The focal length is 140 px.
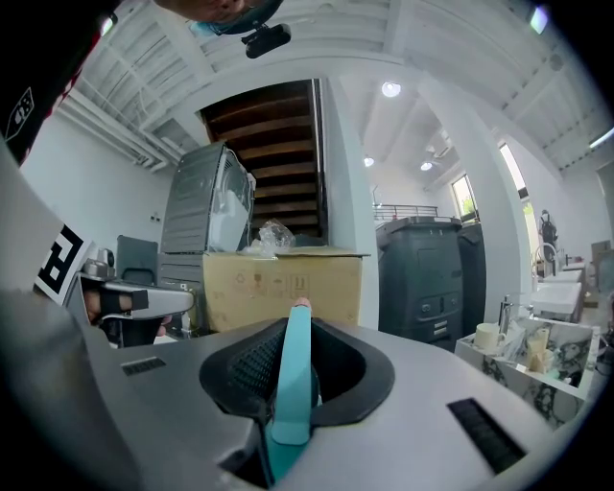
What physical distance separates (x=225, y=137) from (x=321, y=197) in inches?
55.83

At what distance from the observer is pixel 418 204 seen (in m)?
4.96

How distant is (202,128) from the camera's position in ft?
3.80

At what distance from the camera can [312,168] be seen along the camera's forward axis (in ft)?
5.35

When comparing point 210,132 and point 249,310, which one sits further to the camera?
point 210,132

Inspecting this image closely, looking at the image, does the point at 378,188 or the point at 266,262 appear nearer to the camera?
the point at 266,262

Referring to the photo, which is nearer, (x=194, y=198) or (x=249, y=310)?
(x=249, y=310)

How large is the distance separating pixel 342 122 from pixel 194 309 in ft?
3.88

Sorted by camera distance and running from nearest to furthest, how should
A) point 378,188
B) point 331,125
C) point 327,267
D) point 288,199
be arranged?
point 327,267
point 331,125
point 288,199
point 378,188

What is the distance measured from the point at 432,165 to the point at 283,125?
5.91 m

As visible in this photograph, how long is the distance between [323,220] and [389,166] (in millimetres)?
5180

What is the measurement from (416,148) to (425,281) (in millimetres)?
5803

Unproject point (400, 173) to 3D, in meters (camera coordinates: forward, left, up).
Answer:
(5.071, -3.922, 3.035)

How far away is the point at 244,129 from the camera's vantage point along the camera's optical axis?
4.275 ft

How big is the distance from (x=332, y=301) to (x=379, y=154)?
6.38 m

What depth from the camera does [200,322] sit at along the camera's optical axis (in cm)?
40.8

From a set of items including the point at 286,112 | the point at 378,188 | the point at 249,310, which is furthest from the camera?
the point at 378,188

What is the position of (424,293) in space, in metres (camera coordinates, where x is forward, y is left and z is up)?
(0.607, -0.608, -0.250)

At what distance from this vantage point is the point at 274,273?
38.3 centimetres

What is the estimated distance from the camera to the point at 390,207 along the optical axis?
523.5cm

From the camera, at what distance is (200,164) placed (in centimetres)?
81.2

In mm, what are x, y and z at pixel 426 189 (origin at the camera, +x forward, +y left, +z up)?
(4754, -4935, 2321)

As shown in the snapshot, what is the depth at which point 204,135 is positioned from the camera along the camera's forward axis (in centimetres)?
125.2
